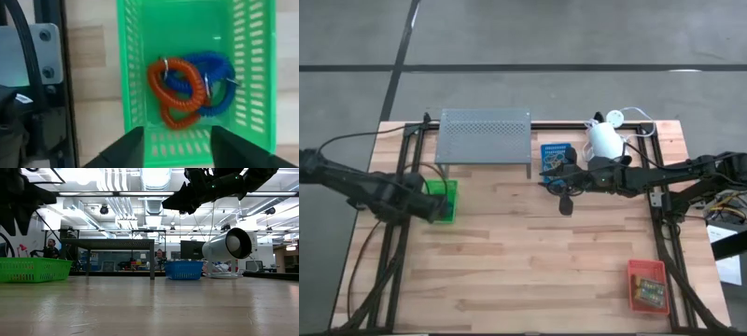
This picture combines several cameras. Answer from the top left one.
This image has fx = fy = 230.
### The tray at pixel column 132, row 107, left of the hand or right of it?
Left

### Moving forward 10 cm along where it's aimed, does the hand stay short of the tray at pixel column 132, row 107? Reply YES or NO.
NO

